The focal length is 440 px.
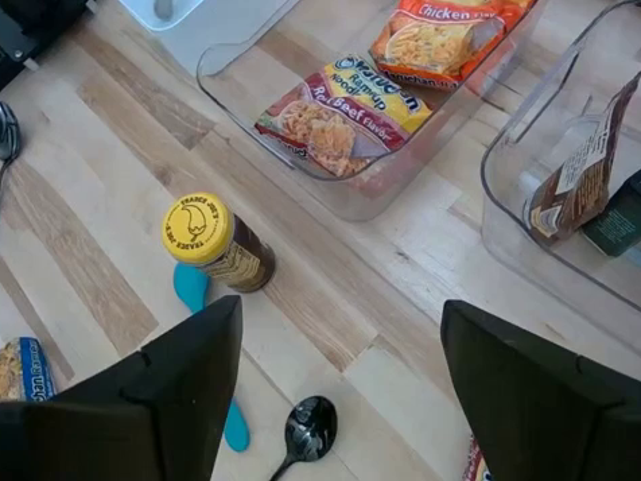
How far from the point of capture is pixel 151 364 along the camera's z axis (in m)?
0.068

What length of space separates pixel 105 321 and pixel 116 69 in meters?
0.301

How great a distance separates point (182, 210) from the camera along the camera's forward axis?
291 millimetres

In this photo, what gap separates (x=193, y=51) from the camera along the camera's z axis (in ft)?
1.462

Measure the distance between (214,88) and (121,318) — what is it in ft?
0.836

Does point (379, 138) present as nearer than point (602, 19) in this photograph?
Yes

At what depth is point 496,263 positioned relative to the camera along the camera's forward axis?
1.129 ft

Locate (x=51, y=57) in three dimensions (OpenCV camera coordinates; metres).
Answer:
(-0.343, -0.234, 0.543)

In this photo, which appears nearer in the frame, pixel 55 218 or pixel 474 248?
pixel 474 248

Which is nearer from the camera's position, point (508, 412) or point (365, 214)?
point (508, 412)

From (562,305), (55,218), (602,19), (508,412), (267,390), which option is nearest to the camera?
(508,412)

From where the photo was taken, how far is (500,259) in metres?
0.344

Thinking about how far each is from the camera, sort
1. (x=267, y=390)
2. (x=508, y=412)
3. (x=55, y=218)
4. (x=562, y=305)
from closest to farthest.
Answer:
(x=508, y=412), (x=562, y=305), (x=267, y=390), (x=55, y=218)

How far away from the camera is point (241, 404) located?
0.350 meters

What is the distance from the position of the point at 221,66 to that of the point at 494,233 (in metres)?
0.326

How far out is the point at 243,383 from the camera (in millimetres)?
355

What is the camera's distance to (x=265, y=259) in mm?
360

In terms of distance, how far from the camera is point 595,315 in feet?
1.042

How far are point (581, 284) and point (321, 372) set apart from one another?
0.669 feet

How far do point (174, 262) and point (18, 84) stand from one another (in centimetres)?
36.0

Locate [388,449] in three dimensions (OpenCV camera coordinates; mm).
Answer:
(49, 151, 317)

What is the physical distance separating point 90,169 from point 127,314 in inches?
6.97

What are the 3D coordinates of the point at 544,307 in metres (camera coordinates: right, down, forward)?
(0.164, 0.049, 0.326)
